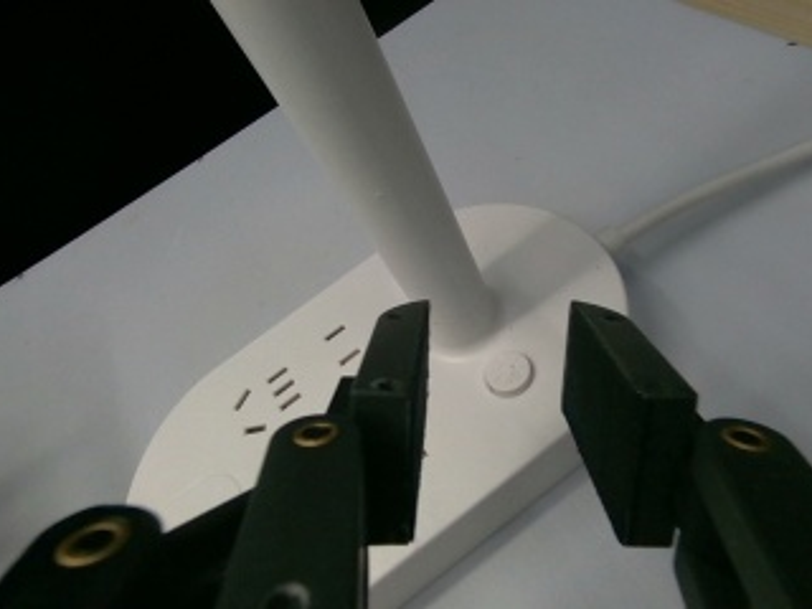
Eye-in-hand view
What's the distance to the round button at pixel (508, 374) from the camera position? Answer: 16.0 cm.
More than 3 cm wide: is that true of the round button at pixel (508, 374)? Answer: No.
